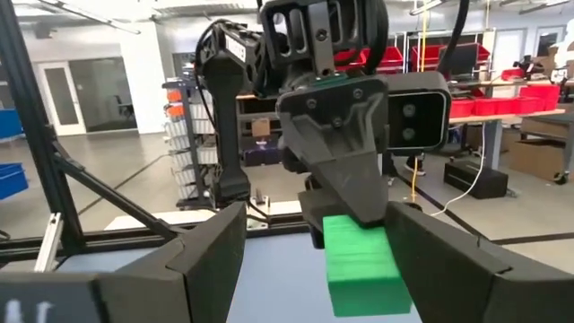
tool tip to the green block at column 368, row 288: 3.2 centimeters.
